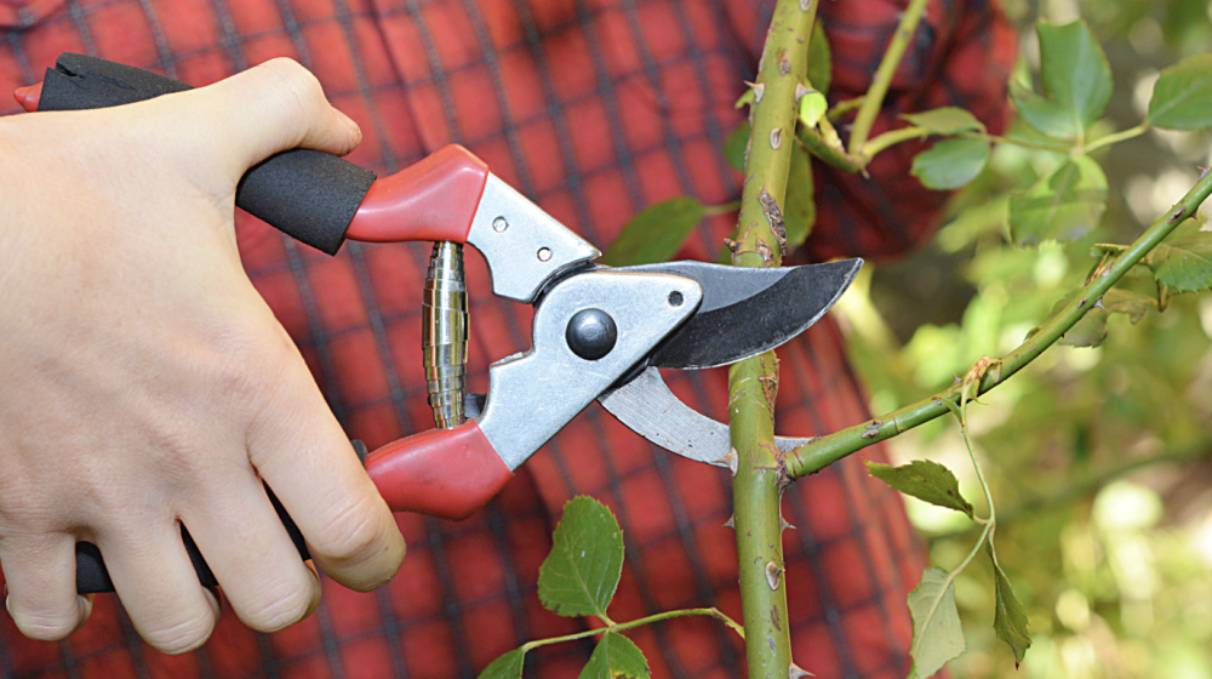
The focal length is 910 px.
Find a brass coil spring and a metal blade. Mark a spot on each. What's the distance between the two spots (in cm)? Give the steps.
Brass coil spring: at (445, 332), depth ≈ 21.6 cm
Metal blade: at (747, 308), depth ≈ 21.6 cm
Offset across the image ≈ 7.2 cm
Depth offset = 21.6 − 21.6 = 0.0 cm
Total distance = √(offset across the image² + depth offset²) = √(7.2² + 0.0²) = 7.2 cm
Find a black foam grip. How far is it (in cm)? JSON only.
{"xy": [263, 188], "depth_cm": 20.2}
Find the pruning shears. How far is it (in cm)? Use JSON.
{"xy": [527, 266], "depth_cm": 21.8}
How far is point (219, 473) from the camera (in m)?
0.192
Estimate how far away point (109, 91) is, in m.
0.198
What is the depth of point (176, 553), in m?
0.200
